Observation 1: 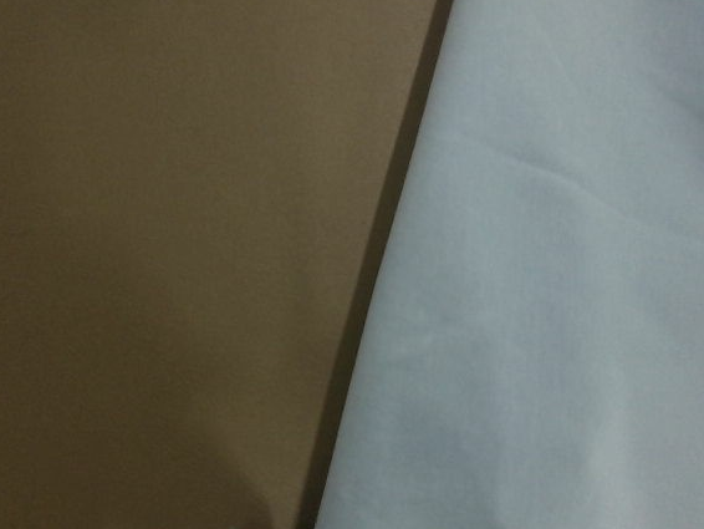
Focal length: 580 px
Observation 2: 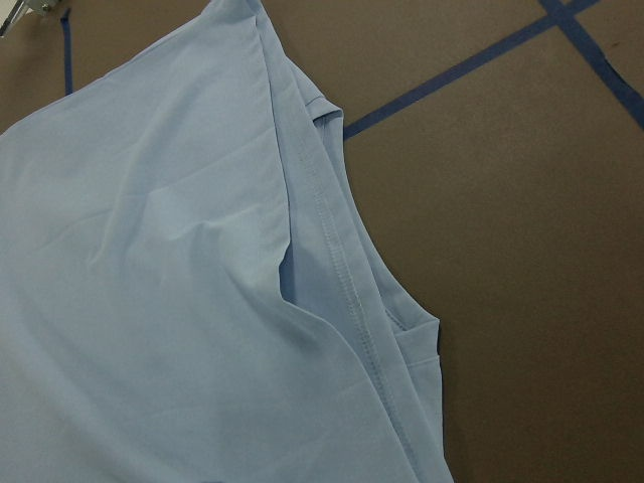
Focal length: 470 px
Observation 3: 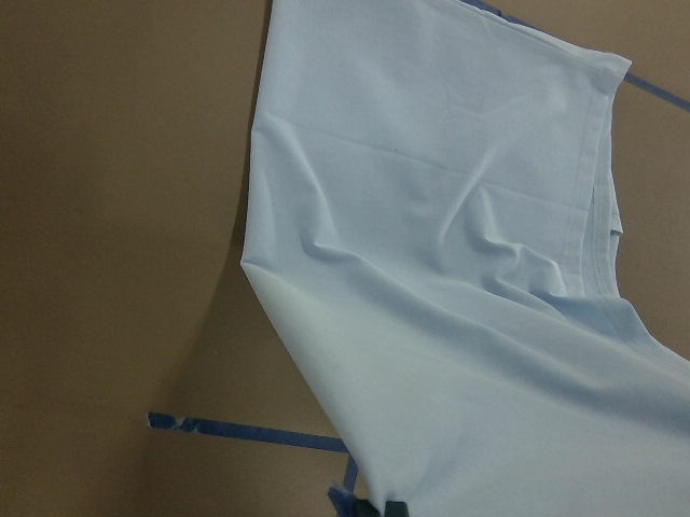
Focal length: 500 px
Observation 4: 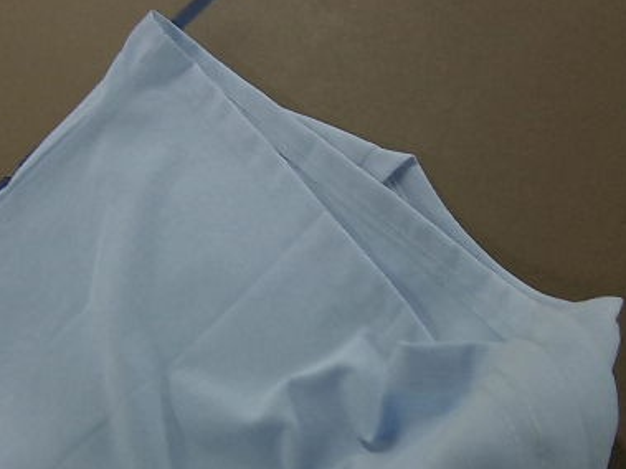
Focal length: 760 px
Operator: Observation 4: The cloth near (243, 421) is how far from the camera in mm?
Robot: 368
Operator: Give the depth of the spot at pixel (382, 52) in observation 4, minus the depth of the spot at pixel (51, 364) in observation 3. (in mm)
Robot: 79
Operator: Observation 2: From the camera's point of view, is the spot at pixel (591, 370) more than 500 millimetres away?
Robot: no
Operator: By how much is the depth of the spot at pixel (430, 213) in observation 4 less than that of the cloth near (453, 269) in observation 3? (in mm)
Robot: 57
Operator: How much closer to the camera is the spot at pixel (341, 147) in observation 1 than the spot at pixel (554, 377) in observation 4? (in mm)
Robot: 69
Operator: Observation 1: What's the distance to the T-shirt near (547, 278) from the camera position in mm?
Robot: 187
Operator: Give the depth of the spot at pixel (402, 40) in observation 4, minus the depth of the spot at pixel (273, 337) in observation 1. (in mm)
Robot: 249
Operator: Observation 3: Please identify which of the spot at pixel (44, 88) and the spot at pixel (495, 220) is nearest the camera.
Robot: spot at pixel (44, 88)
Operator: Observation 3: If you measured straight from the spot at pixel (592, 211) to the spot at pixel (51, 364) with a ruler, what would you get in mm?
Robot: 476
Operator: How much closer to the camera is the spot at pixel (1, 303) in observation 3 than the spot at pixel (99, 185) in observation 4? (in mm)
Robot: 107
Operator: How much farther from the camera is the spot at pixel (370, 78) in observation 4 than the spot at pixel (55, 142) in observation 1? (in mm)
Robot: 260
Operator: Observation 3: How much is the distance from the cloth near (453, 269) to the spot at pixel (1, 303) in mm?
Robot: 335
